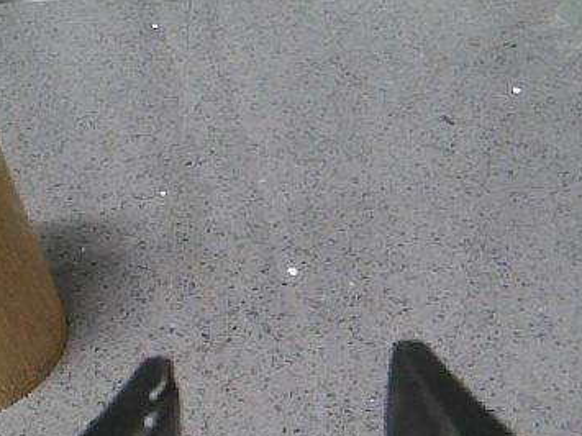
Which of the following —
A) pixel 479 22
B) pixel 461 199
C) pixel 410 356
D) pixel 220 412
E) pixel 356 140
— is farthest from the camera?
pixel 479 22

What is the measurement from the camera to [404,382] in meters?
0.101

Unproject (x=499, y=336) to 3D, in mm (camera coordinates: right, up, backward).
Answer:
(98, -56, -385)

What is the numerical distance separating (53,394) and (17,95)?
24.7 centimetres

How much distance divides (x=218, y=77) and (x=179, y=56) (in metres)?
0.040

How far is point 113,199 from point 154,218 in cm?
3.1

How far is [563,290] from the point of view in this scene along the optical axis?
0.402 m

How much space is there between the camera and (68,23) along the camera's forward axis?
1.983ft

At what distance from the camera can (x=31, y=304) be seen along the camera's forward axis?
0.350 metres

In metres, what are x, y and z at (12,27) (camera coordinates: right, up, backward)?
(-0.211, 0.144, -0.605)

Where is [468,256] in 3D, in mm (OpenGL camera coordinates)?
(92, -20, -422)

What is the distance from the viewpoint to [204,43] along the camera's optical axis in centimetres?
57.6

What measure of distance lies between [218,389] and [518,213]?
0.189 m

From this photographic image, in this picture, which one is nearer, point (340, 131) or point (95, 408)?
point (95, 408)

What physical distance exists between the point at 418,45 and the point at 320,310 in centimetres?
24.2

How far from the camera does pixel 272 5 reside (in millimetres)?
607

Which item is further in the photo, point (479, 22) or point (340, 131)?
point (479, 22)

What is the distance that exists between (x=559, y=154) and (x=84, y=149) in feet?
0.938

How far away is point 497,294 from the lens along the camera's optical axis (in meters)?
0.403

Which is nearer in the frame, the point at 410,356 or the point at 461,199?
the point at 410,356

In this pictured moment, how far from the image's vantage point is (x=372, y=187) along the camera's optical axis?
46.1 cm

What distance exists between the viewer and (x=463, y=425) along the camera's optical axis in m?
0.089

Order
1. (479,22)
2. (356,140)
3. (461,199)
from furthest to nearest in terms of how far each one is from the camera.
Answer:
(479,22)
(356,140)
(461,199)
